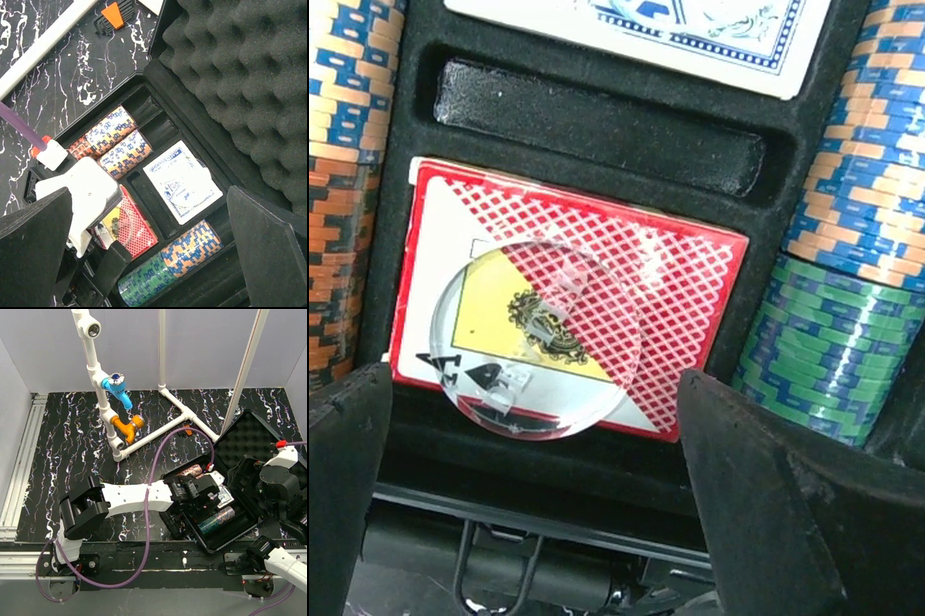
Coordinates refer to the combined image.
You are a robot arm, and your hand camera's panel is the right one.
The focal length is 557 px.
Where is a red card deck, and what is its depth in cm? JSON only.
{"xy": [674, 295], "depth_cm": 15.4}
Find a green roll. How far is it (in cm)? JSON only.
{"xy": [827, 360], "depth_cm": 13.9}
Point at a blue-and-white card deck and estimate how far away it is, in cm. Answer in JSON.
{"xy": [648, 32], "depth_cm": 13.5}
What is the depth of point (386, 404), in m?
0.150
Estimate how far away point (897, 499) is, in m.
0.061
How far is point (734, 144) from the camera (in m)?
0.160
